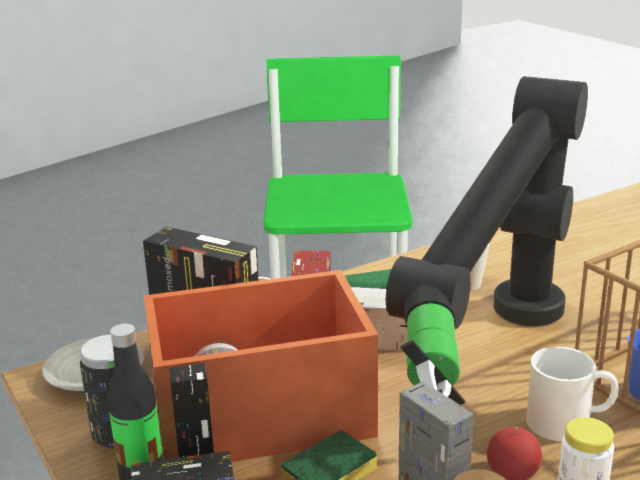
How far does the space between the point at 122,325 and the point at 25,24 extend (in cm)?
344.8

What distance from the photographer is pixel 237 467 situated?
125.2cm

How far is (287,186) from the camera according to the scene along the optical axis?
293.4 centimetres

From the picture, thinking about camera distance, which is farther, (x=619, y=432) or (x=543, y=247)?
(x=543, y=247)

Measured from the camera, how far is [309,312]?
4.640 feet

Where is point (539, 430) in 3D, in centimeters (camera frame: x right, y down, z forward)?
(31.1, 27.0, 129.7)

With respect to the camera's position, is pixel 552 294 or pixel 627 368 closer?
pixel 627 368

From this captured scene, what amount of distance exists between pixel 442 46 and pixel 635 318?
542.5 cm

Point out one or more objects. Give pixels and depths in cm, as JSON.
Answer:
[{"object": "mug", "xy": [560, 394], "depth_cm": 125.6}, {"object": "bottle", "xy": [131, 405], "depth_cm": 115.4}]

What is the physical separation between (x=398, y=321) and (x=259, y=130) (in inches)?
139.72

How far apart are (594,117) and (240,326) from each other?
4.03 meters

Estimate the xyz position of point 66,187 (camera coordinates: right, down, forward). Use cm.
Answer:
(-117.4, -24.3, 423.7)

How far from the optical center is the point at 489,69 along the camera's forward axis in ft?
19.60

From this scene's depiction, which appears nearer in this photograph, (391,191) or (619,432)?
(619,432)

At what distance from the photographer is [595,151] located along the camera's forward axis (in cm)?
450.6

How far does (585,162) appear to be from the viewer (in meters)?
4.37

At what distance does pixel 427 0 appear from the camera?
623.4 centimetres

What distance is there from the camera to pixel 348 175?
3.01 meters
